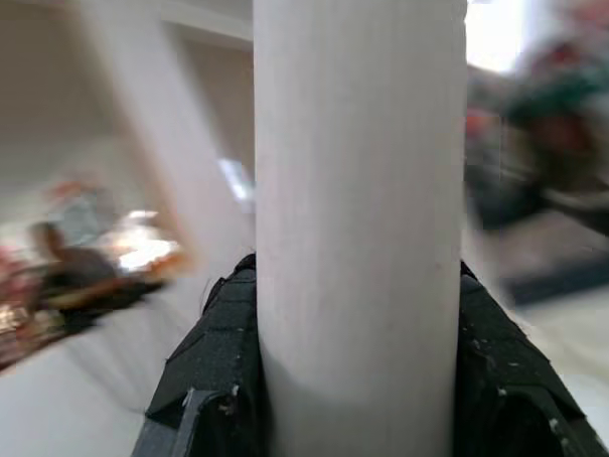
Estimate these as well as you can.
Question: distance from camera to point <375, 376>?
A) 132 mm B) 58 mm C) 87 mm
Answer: B)

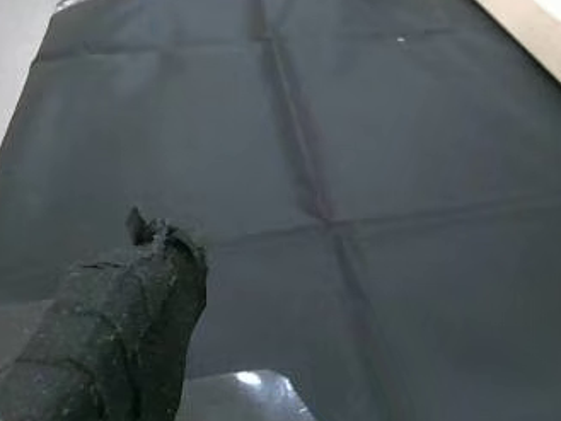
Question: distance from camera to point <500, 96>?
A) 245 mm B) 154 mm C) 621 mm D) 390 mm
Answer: D)

